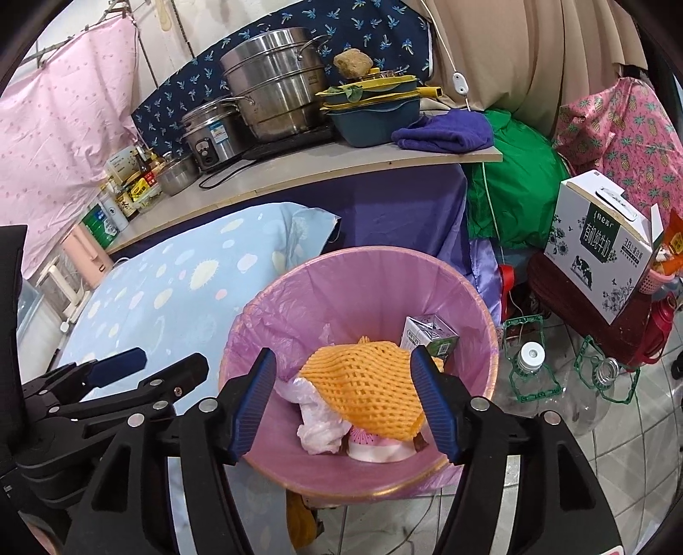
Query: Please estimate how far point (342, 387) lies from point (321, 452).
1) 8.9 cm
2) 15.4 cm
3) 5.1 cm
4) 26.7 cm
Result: 1)
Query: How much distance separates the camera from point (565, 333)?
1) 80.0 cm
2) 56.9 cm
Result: 1)
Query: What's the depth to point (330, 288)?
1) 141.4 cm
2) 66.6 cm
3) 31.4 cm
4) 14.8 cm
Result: 3)
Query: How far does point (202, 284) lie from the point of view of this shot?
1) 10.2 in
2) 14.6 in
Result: 2)
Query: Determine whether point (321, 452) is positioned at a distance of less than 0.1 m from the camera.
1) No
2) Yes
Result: 1)
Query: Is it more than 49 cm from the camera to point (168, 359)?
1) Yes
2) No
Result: 2)
